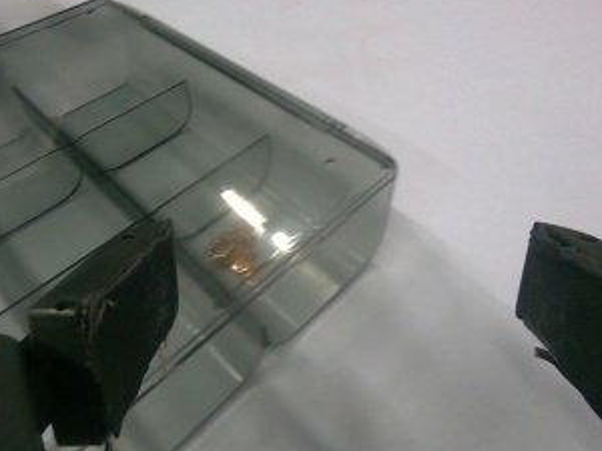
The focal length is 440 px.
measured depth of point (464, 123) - 22.2 centimeters.
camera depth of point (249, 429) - 13.3 centimeters.
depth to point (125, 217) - 18.6 centimeters.
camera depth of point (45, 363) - 6.4 centimeters.
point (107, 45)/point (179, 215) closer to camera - Point (179, 215).
